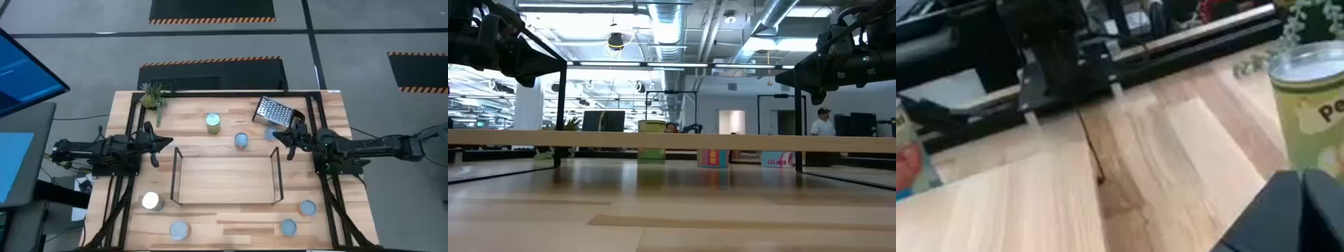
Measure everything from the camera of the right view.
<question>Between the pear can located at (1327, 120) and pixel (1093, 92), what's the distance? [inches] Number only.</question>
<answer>16.7</answer>
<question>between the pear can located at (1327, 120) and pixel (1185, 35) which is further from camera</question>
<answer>pixel (1185, 35)</answer>
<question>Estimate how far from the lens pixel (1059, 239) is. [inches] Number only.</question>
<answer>16.0</answer>
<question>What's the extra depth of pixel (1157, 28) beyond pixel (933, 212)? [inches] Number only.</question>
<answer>10.3</answer>
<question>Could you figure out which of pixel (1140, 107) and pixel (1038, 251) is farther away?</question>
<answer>pixel (1140, 107)</answer>
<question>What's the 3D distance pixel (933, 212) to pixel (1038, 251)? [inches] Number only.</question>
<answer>5.6</answer>
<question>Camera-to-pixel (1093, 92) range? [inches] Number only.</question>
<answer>29.3</answer>
